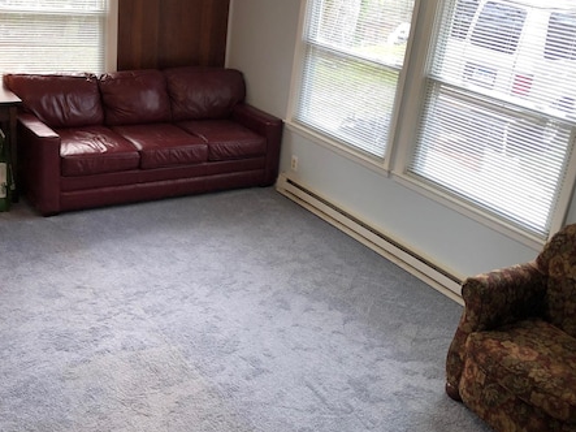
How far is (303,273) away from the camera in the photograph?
4.15m

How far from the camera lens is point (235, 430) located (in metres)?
2.80

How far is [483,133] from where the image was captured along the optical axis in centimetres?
391

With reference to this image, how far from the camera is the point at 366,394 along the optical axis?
123 inches

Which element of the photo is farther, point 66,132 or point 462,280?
point 66,132

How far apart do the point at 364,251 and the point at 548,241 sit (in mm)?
1412

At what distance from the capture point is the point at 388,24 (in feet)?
14.3

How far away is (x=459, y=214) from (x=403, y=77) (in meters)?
0.95

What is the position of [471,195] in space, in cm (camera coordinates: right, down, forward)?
(110, -12, 403)

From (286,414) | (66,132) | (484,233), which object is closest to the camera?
(286,414)

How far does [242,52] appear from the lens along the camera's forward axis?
18.9 feet

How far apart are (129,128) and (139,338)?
224cm

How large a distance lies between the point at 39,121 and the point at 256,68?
6.22 feet

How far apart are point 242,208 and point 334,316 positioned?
5.07 ft

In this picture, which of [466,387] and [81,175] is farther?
[81,175]

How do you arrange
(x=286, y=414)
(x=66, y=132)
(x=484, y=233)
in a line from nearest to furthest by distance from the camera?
(x=286, y=414), (x=484, y=233), (x=66, y=132)

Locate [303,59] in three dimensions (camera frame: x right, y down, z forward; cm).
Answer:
(12, -121, 509)

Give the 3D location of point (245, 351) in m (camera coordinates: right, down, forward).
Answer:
(-0.21, 0.67, 3.31)

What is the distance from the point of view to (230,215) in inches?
191

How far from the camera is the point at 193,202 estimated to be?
5.02m

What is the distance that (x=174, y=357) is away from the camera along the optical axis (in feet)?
10.5

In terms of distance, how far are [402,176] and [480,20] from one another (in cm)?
110

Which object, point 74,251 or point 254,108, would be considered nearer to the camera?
point 74,251
